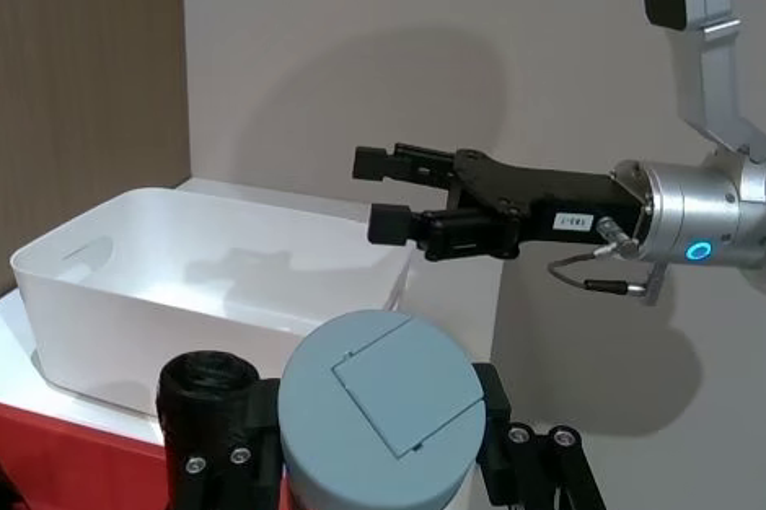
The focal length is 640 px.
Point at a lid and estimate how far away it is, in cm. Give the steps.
Location: (383, 416)
Edge pixels: (281, 426), (485, 412)
Span in pixels = sqrt((485 - 281)^2 + (426 - 412)^2) = 204 px
Actual span: about 4.8 cm
Depth = focal length * actual span / span in pixels = 640 * 4.8 / 204 = 15.1 cm
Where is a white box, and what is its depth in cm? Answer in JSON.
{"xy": [158, 276], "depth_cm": 67.1}
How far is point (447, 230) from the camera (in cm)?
29.8
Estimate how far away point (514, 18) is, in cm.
78.9
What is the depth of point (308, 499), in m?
0.154
